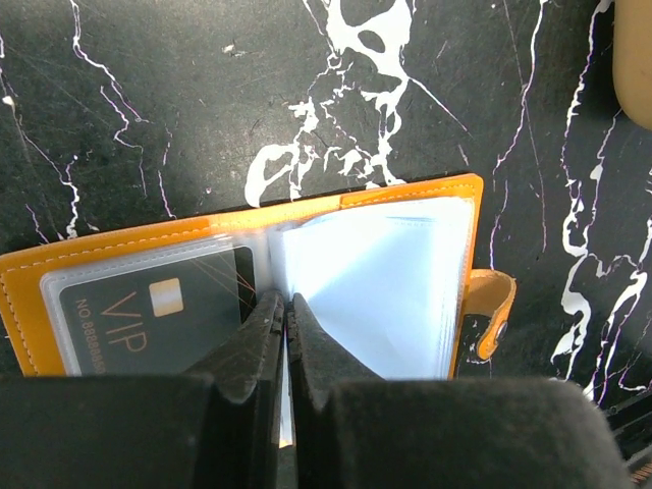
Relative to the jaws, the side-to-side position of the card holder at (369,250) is 2.9 cm to the right.
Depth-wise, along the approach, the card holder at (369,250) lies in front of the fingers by 1.4 cm.
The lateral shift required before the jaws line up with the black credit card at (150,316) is 3.9 cm to the left.
